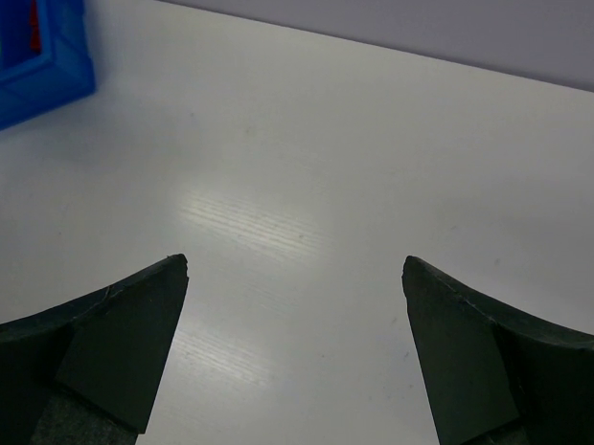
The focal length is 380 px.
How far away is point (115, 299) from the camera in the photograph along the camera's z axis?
3.93 inches

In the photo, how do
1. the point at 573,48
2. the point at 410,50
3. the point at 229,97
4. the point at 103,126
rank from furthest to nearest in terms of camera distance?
the point at 103,126
the point at 229,97
the point at 410,50
the point at 573,48

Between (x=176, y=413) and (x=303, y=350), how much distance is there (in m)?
0.160

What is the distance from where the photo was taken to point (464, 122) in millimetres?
405

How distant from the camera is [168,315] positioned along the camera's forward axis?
0.437 ft

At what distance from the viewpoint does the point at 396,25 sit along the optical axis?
402 mm

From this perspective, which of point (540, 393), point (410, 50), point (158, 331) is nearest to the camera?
point (540, 393)

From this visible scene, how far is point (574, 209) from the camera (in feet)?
1.199

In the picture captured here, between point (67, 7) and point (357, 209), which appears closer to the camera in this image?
point (357, 209)

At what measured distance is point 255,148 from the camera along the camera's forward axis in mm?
454

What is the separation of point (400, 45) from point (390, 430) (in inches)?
16.42

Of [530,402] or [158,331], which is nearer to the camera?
[530,402]

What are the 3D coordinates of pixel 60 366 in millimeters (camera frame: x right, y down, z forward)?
(-48, 29, 77)

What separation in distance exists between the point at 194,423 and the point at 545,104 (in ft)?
1.677

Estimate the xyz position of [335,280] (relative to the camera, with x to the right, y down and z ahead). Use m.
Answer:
(0.042, 0.063, 0.406)

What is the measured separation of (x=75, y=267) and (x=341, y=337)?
345 mm

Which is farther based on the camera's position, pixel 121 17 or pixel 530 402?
pixel 121 17

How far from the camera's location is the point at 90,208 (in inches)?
19.34

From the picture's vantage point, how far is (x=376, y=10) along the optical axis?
392 millimetres

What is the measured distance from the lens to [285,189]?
43.6 centimetres

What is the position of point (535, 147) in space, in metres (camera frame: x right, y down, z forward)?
(0.250, -0.078, 0.384)

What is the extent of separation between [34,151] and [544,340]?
2.064 ft

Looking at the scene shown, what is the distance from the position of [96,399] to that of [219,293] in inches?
13.66
